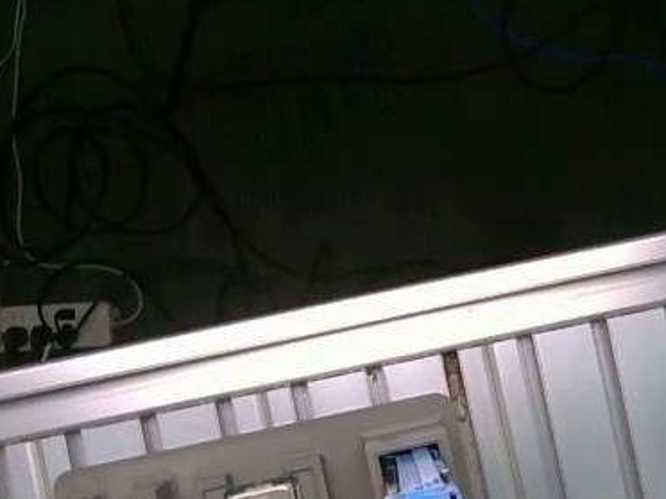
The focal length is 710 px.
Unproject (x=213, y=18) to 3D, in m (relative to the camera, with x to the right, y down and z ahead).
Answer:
(-0.200, -0.391, 1.280)

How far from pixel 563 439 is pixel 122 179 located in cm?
105.0

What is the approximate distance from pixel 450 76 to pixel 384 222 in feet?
0.91

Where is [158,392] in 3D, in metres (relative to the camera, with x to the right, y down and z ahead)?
(-0.090, 0.074, 0.369)

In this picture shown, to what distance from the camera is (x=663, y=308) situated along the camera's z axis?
1.166ft

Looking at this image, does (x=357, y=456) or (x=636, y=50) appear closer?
(x=357, y=456)

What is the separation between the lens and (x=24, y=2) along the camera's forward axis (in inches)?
52.05

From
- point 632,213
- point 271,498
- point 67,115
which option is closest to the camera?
point 271,498

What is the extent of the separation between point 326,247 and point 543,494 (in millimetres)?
883

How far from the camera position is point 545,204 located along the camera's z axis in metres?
1.19

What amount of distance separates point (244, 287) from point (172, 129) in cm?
29.7

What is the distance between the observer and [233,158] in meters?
1.25

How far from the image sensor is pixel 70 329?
47.44 inches

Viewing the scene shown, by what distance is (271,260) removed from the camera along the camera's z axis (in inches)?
47.91

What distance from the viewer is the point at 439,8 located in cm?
125.2

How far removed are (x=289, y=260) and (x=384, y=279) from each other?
0.16 meters

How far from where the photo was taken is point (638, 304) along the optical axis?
0.36m

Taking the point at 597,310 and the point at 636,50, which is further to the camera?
the point at 636,50

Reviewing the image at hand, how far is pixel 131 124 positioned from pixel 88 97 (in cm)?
8.9

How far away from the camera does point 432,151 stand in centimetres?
122.1

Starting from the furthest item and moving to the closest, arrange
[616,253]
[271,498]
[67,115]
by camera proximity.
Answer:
[67,115], [616,253], [271,498]

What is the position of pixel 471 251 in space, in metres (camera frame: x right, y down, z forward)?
(0.235, 0.004, 1.191)

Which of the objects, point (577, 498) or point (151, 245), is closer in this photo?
point (577, 498)
